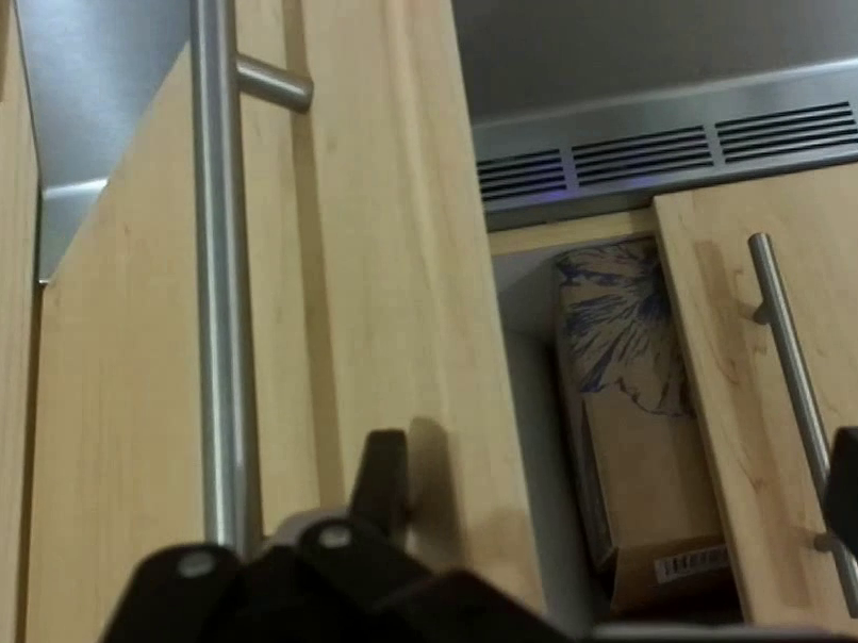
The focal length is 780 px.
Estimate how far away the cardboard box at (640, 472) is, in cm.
48.5
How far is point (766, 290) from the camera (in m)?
0.427
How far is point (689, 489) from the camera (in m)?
0.444
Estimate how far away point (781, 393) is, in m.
0.436
